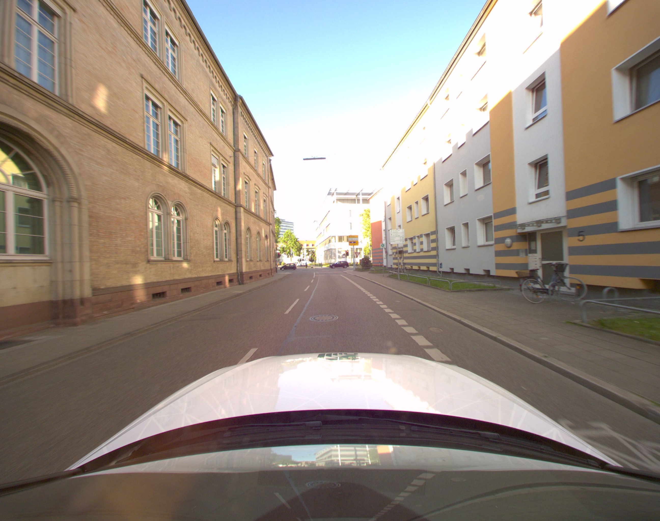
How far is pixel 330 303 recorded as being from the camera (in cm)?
881

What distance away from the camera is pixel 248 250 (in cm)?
2104

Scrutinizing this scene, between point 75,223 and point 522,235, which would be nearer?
point 75,223

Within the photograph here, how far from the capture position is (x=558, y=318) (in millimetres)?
5310

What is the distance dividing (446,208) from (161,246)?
1567 cm

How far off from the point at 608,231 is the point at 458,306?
167 inches

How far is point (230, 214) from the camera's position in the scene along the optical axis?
688 inches

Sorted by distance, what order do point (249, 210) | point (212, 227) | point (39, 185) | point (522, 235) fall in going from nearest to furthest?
point (39, 185), point (522, 235), point (212, 227), point (249, 210)

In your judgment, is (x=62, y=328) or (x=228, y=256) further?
(x=228, y=256)

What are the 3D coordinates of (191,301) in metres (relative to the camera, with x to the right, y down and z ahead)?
(-6.25, 1.82, 10.79)

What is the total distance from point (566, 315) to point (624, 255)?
2.56 m

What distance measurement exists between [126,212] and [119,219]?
15.6 inches

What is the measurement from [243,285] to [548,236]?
55.7 ft

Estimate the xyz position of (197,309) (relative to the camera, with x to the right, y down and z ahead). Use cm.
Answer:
(-503, 183, 907)

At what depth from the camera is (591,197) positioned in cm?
694

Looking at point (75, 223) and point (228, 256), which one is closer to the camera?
point (75, 223)

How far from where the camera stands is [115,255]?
804 cm

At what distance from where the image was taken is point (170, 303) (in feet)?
33.4

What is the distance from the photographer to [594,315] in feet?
17.5

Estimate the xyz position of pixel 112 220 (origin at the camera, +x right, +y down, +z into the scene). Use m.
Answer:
(-7.17, -1.21, 7.98)

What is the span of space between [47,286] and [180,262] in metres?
5.05

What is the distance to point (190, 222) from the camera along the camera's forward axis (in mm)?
12519

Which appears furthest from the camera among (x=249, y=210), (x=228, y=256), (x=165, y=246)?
(x=249, y=210)
